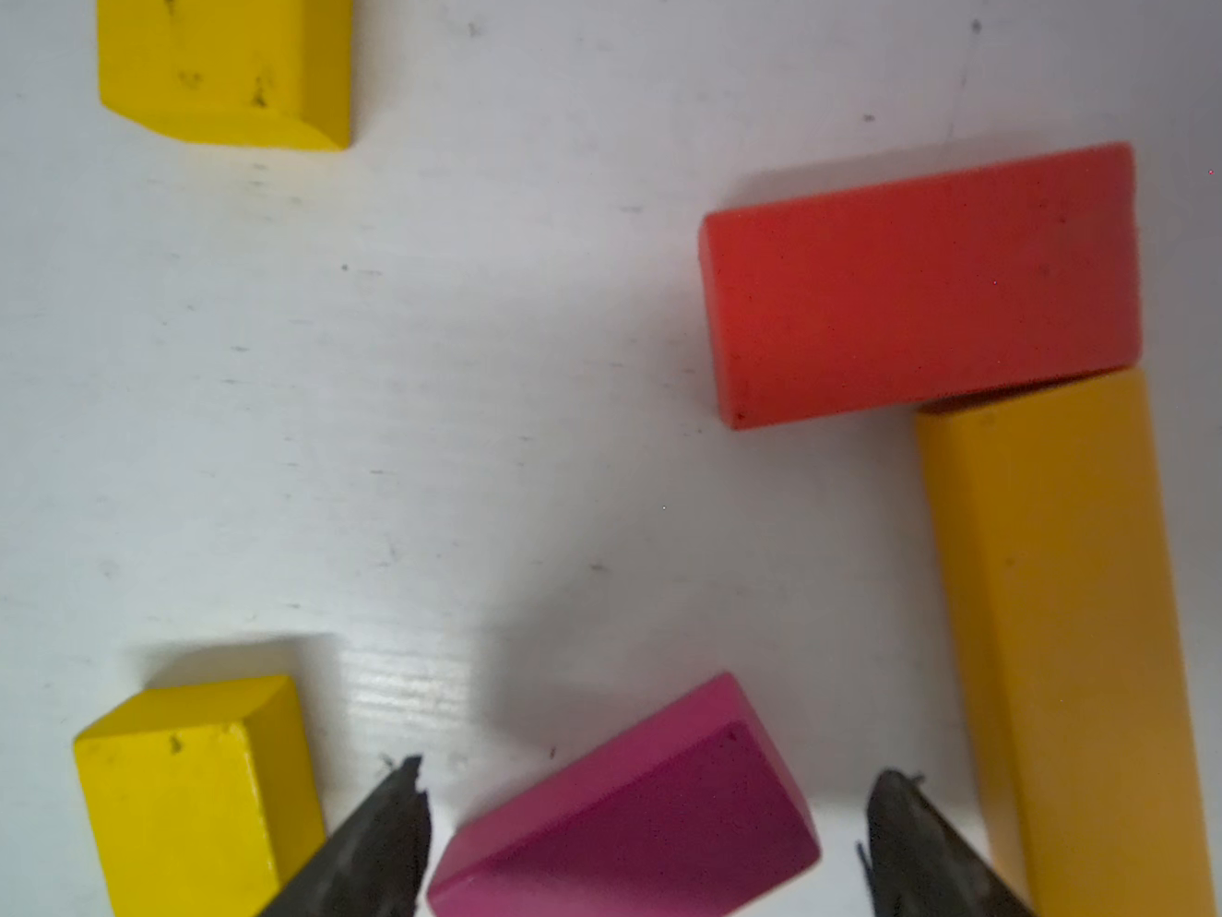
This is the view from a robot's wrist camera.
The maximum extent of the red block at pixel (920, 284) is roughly 62 millimetres.
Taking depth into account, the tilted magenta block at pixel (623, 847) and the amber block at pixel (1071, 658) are 74 millimetres apart.
